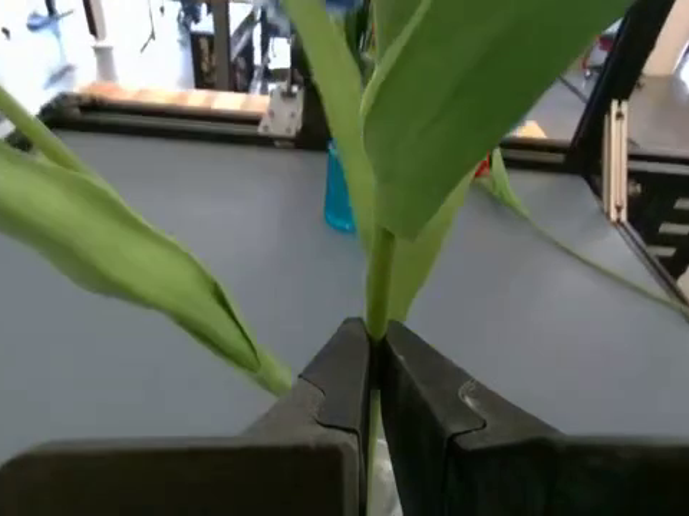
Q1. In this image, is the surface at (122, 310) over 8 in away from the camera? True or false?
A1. True.

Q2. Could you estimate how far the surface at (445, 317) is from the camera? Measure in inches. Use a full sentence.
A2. The camera sees the surface at (445, 317) at a depth of 16.0 in.

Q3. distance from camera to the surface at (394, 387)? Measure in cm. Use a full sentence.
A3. The camera is separated from the surface at (394, 387) by 8.4 cm.

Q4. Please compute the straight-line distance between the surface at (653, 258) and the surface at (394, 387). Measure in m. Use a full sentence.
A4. The direct distance between the surface at (653, 258) and the surface at (394, 387) works out to 0.537 m.

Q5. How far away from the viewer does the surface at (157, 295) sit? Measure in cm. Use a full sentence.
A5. The depth of the surface at (157, 295) is 10.4 cm.

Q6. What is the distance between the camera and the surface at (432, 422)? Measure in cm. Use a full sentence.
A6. The surface at (432, 422) has a depth from the camera of 6.4 cm.

